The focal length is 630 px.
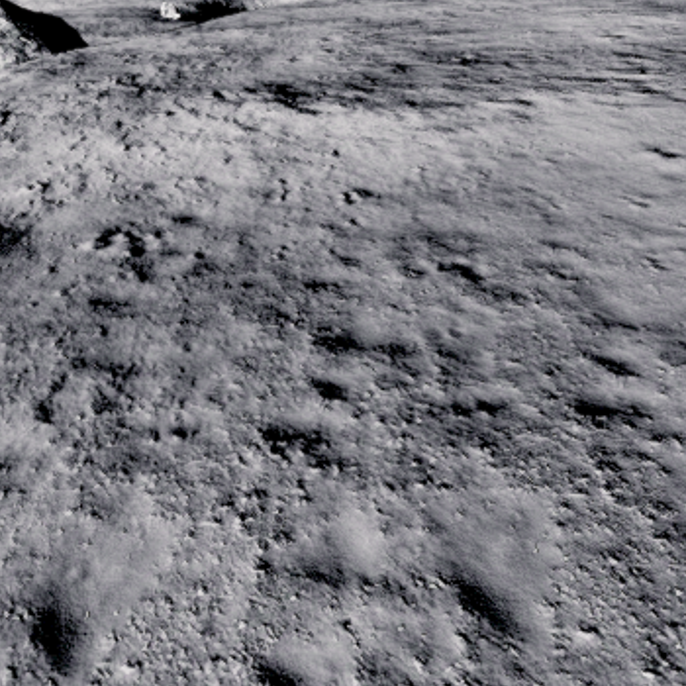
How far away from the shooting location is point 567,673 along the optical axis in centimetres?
544

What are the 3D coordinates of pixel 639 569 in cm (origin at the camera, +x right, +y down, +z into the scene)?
(292, 219, 606)

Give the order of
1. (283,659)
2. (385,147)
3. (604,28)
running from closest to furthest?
(283,659) → (385,147) → (604,28)

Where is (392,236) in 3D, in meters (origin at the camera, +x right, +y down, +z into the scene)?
(1.12, -2.34, 13.35)

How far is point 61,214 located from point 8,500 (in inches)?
425

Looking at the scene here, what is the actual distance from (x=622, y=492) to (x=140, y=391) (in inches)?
271

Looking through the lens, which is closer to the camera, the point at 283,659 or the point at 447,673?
the point at 447,673

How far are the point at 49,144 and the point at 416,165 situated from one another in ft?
48.5

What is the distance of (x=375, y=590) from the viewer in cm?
643

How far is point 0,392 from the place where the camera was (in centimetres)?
1043

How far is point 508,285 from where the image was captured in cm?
1093

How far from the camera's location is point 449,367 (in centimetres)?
920

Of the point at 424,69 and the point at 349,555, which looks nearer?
the point at 349,555

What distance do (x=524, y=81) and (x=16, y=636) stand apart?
82.3ft

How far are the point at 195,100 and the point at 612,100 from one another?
712 inches

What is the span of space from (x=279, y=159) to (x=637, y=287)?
12.3 m

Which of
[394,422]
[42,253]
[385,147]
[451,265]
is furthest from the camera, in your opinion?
[385,147]

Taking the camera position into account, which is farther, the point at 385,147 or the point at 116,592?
the point at 385,147

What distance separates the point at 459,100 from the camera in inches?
908

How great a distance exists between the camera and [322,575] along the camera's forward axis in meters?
6.69

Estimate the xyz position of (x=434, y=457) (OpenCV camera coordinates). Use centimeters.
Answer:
(115, 137, 776)

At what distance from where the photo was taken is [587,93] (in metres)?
21.9

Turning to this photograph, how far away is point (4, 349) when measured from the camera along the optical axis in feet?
37.9
